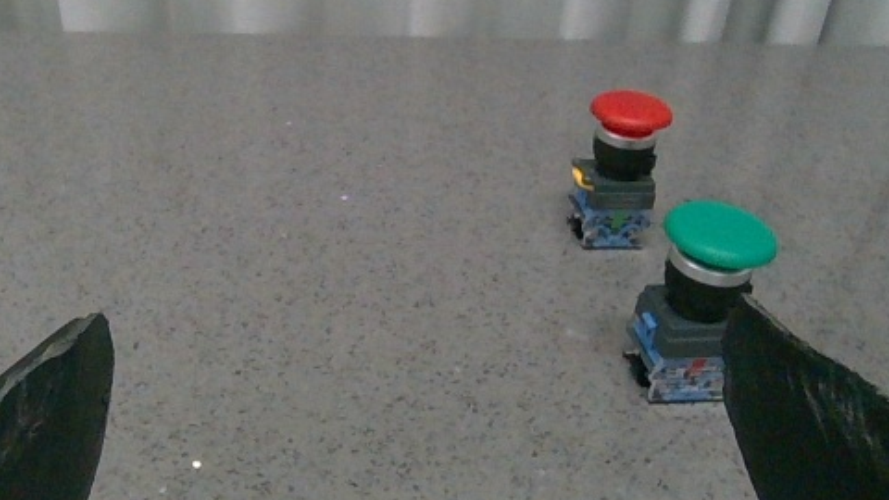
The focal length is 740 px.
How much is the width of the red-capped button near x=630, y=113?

36 mm.

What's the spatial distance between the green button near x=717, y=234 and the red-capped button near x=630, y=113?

100 mm.

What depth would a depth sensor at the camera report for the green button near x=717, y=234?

272 mm.

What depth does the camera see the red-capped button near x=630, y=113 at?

358 mm.

